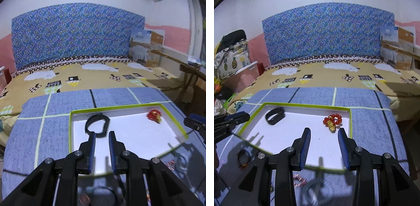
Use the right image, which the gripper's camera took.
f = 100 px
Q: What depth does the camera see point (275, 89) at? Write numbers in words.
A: forty-five centimetres
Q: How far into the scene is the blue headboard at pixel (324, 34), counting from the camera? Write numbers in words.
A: one hundred seven centimetres
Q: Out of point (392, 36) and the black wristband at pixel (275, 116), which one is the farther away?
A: point (392, 36)
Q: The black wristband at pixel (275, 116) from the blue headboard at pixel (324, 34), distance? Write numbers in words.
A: one hundred twenty-six centimetres
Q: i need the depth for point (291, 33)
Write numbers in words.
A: one hundred eight centimetres
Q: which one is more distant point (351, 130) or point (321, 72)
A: point (321, 72)
